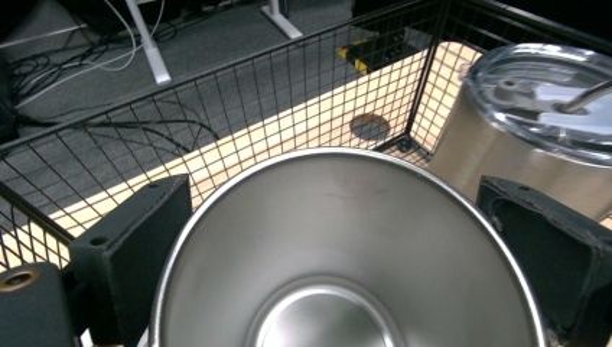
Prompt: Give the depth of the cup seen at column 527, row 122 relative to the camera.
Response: It's 5.0 inches away.

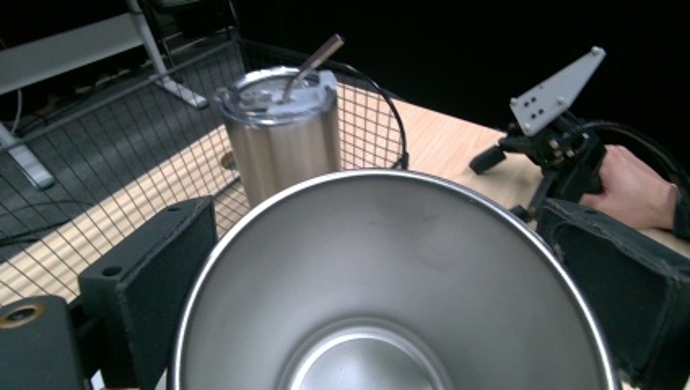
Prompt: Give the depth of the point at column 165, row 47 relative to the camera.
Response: It's 81.3 inches away.

